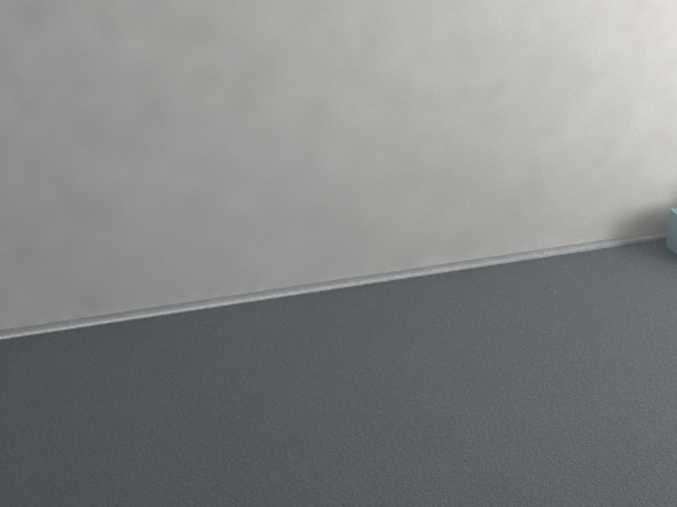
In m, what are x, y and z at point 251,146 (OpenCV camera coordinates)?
(-0.37, -0.45, 5.10)

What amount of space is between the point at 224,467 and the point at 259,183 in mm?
1440

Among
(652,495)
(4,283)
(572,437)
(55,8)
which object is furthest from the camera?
(4,283)

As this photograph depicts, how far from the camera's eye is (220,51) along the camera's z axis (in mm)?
4896

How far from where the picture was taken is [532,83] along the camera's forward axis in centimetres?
536

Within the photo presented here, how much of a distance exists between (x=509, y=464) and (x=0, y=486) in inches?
71.0

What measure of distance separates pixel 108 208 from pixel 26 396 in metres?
0.88

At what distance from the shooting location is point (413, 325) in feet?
16.9

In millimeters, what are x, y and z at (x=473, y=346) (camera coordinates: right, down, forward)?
(561, 390, 4969)

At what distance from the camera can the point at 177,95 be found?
4921 mm

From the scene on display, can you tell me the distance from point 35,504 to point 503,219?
2604mm

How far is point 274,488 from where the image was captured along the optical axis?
4.10 metres

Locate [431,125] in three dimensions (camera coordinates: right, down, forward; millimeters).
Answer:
(410, -564, 5302)

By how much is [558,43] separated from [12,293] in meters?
2.61

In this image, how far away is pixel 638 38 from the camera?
5.41 metres

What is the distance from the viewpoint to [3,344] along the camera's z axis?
5.07m

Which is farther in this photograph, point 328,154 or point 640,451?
point 328,154

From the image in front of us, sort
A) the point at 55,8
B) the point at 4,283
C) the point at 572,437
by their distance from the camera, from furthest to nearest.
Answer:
the point at 4,283, the point at 55,8, the point at 572,437

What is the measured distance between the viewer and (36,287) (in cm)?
509

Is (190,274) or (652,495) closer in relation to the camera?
(652,495)

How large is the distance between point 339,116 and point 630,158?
1465 mm

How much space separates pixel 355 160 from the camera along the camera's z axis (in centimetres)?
526

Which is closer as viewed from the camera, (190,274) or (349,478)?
(349,478)
